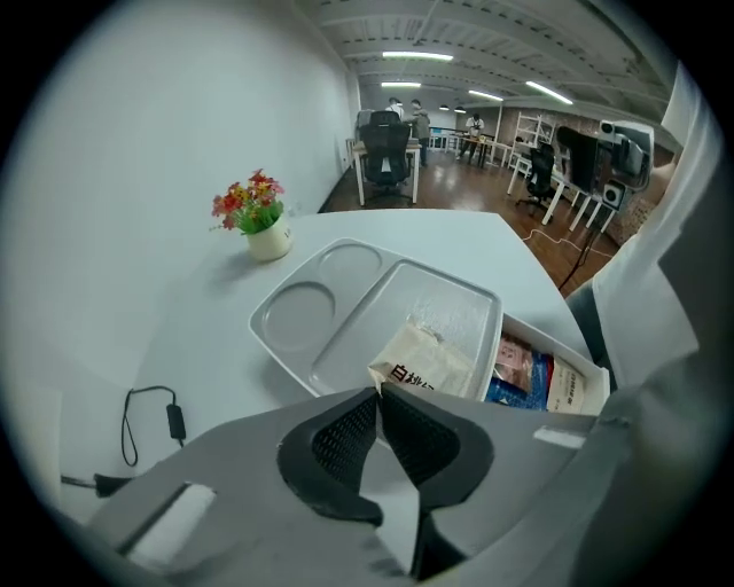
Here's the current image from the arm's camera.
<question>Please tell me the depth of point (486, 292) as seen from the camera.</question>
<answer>roughly 188 mm</answer>
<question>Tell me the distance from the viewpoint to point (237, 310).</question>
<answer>roughly 299 mm</answer>
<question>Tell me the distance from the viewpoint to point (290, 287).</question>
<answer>roughly 207 mm</answer>
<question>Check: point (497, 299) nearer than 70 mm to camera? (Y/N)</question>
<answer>N</answer>
